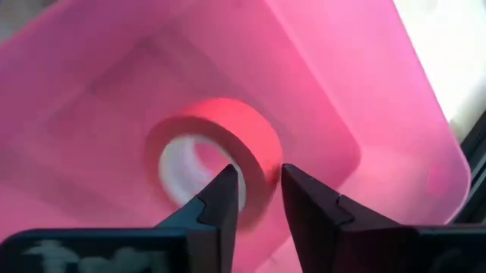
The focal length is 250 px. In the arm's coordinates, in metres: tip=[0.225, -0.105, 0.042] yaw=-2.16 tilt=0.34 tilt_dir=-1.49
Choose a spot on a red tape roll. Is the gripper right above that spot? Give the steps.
Red tape roll: at (220, 122)
Spot straight below the gripper: (265, 177)
Offset right in the picture ≈ -0.020 m
Offset up in the picture ≈ 0.024 m
Picture right, in the arm's axes = (cos(yaw), sin(yaw)) = (cos(-2.16), sin(-2.16)) = (-0.556, -0.831)
Picture up, in the arm's axes = (-sin(yaw), cos(yaw)) = (0.831, -0.556)
Move = offset right * picture right + offset up * picture up = -0.020 * (-0.556, -0.831) + 0.024 * (0.831, -0.556) = (0.031, 0.003) m
Goal = tip + move = (0.225, -0.105) + (0.031, 0.003) = (0.256, -0.102) m
Length of the move = sqrt(0.031^2 + 0.003^2) = 0.031 m
Lined up (within 0.02 m)? 0.031 >= 0.02, so no
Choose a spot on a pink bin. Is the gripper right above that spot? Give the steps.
Pink bin: at (114, 61)
Spot straight below the gripper: (265, 177)
Offset right in the picture ≈ -0.069 m
Offset up in the picture ≈ 0.054 m
Picture right, in the arm's axes = (cos(yaw), sin(yaw)) = (cos(-2.16), sin(-2.16)) = (-0.556, -0.831)
Picture up, in the arm's axes = (-sin(yaw), cos(yaw)) = (0.831, -0.556)
Move = offset right * picture right + offset up * picture up = -0.069 * (-0.556, -0.831) + 0.054 * (0.831, -0.556) = (0.083, 0.027) m
Goal = tip + move = (0.225, -0.105) + (0.083, 0.027) = (0.308, -0.078) m
Length of the move = sqrt(0.083^2 + 0.027^2) = 0.087 m
Lined up (within 0.02 m)? 0.087 >= 0.02, so no
